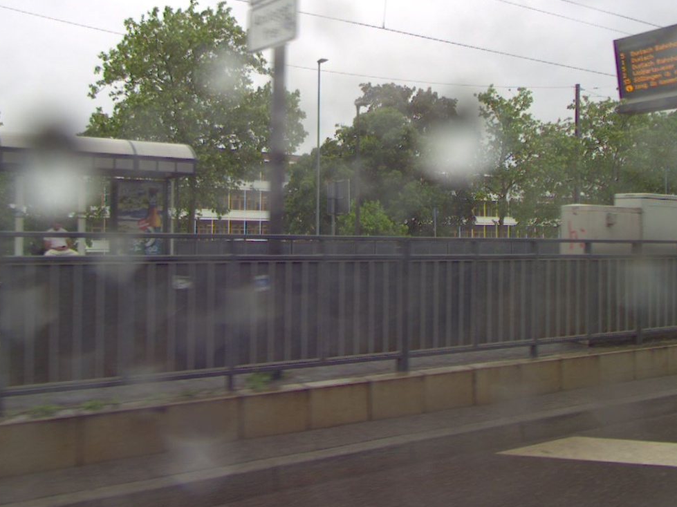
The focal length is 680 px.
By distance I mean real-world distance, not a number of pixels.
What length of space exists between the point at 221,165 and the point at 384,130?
1731cm

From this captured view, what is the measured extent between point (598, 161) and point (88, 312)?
5236 centimetres

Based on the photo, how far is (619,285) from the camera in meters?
6.77

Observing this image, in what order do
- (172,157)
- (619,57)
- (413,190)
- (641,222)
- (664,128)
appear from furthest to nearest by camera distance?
(664,128) → (413,190) → (172,157) → (619,57) → (641,222)

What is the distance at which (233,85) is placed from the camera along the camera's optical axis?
2840 cm

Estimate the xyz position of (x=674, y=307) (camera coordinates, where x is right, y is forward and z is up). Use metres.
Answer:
(3.28, 7.17, -0.50)

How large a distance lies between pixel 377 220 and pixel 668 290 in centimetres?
3130

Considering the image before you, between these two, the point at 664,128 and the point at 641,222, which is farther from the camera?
the point at 664,128

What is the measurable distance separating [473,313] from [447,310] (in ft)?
0.79

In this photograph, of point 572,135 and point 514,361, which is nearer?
point 514,361

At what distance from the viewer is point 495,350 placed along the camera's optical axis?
5.93 meters

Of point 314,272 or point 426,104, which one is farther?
point 426,104

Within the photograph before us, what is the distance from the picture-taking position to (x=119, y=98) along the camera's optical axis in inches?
1055

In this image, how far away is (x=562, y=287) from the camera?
6192 millimetres

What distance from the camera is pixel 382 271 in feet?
54.9

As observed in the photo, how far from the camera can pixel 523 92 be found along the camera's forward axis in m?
44.3

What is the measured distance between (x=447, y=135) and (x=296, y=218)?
419 inches

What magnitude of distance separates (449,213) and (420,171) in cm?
358

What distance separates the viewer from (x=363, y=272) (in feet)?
53.9

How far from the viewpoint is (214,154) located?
28642 mm

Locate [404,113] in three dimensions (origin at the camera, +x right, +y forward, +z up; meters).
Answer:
(5.08, 54.55, 10.68)

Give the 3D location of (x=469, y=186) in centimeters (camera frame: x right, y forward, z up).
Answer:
(947, 5141, 480)

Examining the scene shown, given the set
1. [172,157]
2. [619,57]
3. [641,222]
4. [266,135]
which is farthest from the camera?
[266,135]
